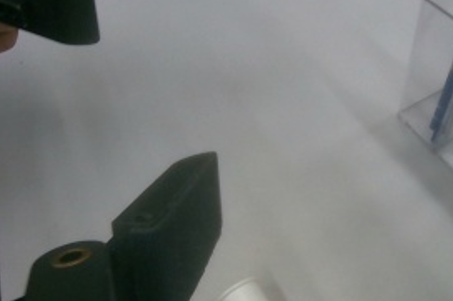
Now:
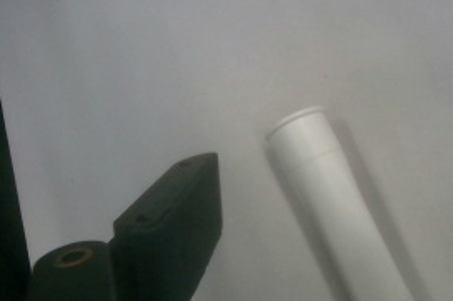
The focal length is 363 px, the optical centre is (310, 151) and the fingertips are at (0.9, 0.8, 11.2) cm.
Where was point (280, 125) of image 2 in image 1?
[224, 296]
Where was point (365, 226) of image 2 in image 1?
out of view
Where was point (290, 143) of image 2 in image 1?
out of view
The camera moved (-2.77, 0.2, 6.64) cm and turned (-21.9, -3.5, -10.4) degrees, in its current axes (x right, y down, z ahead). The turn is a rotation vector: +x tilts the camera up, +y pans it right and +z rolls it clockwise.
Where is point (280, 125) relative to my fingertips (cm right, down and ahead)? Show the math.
In image 1: (224, 296)
Lens distortion: small
With the camera's turn undone = (224, 296) rotated by (21.9, 3.5, 10.4) degrees = (241, 136)
Disparity in x = 241 - 280 = -39 px
Pixels from centre = 241 - 310 = -69 px
Depth = (focal length * move right - pixels from centre * move ahead) / disparity = (363 * (-2.77) - (-69) * 6.64) / (-39) = (-1005.51 - (-458.16)) / (-39) = -547.35 / (-39) = 14.0 cm
Right of the camera = (x - centre x) * depth / focal length = (280 - 310) * 14.0 / 363 = -1.2 cm
Down from the camera = (y - centre y) * depth / focal length = (125 - 151) * 14.0 / 363 = -1.0 cm
From the fingertips = (right, down, depth) - fingertips = (-1.2, -1.0, 14.0) - (0.9, 0.8, 11.2) = (-2.1, -1.8, 2.8) cm
Between the fingers? no
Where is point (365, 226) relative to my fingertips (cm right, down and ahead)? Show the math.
In image 1: out of view, so can't triangulate
Depth by eye ~ 12.9 cm
Right of the camera = (x - centre x) * depth / focal length = (365 - 310) * 12.9 / 363 = 2.0 cm
Down from the camera = (y - centre y) * depth / focal length = (226 - 151) * 12.9 / 363 = 2.7 cm
From the fingertips = (right, down, depth) - fingertips = (2.0, 2.7, 12.9) - (0.9, 0.8, 11.2) = (1.1, 1.9, 1.7) cm
Between the fingers? no
